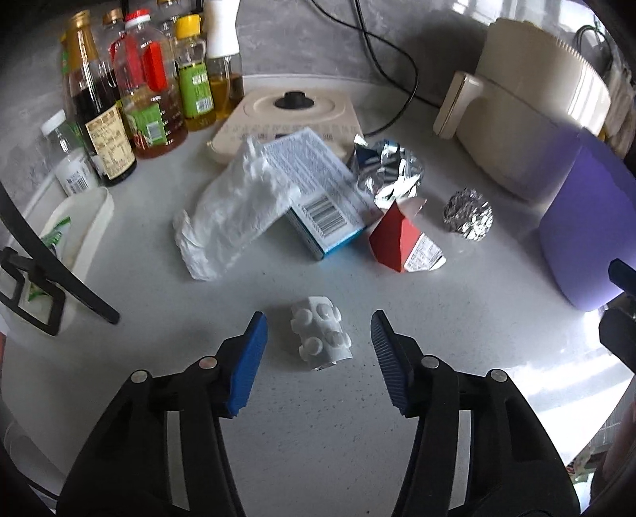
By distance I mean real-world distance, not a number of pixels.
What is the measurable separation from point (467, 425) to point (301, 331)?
5.41 inches

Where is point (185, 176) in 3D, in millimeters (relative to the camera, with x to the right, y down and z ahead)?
(-150, -90, 238)

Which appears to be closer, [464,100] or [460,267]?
[460,267]

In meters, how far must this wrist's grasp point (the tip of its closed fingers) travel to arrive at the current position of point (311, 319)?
0.007

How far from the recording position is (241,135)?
241 mm

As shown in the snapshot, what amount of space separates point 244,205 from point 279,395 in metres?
0.13

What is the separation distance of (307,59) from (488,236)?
38.3 centimetres

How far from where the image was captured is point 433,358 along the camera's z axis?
0.244 ft

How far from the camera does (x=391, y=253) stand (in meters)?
0.17

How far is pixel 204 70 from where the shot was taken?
0.24m

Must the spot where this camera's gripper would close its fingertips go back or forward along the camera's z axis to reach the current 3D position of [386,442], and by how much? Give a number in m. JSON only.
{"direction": "back", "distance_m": 0.018}

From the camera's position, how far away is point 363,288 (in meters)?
0.17

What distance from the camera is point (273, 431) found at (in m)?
0.11

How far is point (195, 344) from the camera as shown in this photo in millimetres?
140

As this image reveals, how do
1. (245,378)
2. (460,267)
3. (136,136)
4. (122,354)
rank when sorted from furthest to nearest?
1. (136,136)
2. (460,267)
3. (122,354)
4. (245,378)

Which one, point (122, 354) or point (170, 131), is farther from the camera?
point (170, 131)

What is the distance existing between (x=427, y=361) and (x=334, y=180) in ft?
0.49

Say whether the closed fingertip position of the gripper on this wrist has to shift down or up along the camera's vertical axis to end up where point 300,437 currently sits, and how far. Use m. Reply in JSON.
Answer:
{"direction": "down", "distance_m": 0.071}

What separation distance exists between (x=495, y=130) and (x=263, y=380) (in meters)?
0.38

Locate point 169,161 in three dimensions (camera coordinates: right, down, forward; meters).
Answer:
(-0.193, -0.122, 0.258)

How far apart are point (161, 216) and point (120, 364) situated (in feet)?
0.47

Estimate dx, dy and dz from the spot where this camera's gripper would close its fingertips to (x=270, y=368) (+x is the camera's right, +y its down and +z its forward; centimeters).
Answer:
(-2.8, 3.5, 0.7)

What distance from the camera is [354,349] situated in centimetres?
14.8

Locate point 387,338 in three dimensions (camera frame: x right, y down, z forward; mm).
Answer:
(28, 34, 92)

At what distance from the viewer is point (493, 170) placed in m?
0.26

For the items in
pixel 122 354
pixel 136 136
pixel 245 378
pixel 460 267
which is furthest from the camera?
pixel 136 136

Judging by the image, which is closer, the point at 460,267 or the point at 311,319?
the point at 311,319
